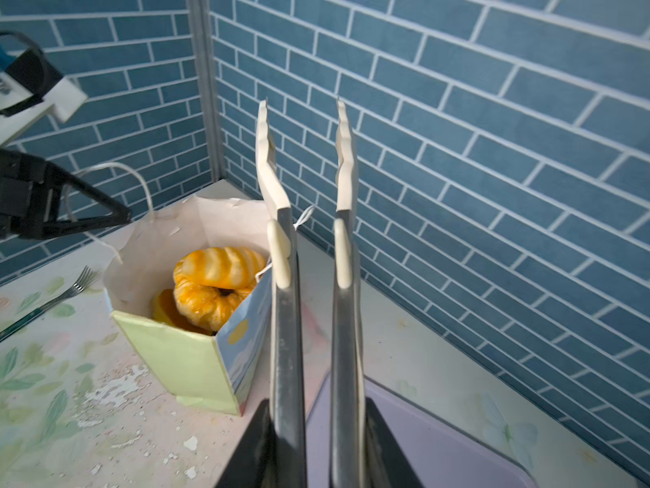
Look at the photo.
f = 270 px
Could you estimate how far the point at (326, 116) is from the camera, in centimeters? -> 56.4
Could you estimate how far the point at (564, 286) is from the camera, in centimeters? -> 44.7
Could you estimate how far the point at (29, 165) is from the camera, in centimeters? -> 21.2
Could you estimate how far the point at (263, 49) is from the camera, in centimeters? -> 57.5
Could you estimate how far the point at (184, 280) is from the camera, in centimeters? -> 34.6
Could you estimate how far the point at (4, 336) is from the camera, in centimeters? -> 45.4
